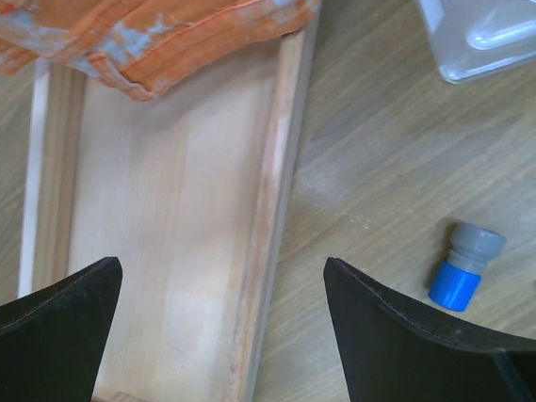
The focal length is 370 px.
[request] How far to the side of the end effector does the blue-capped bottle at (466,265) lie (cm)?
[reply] right 17.3
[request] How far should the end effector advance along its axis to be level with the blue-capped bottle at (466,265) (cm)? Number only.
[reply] 6.3
